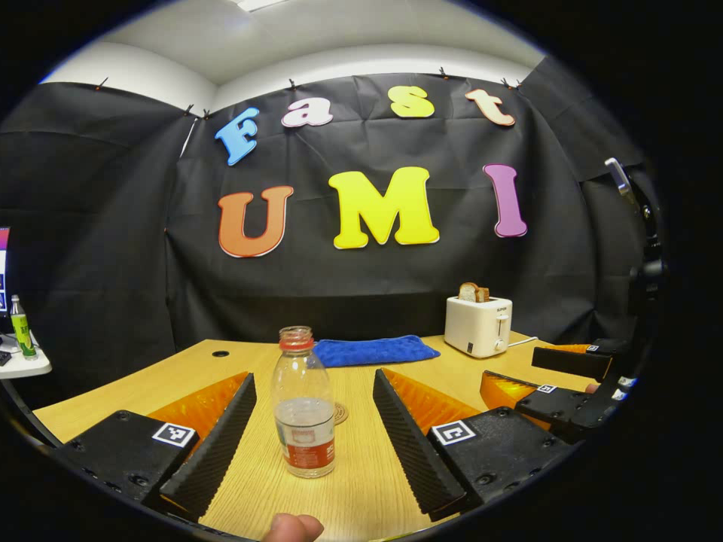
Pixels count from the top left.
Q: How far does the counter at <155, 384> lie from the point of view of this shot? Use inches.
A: 12.7 in from the camera.
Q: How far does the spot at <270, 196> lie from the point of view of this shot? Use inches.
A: 30.1 in from the camera.
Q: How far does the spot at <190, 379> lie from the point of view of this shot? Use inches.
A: 15.3 in from the camera.
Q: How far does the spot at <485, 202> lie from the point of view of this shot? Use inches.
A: 27.2 in from the camera.
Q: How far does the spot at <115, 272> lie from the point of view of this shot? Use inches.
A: 19.1 in from the camera.
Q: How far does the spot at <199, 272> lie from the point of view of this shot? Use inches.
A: 28.7 in from the camera.
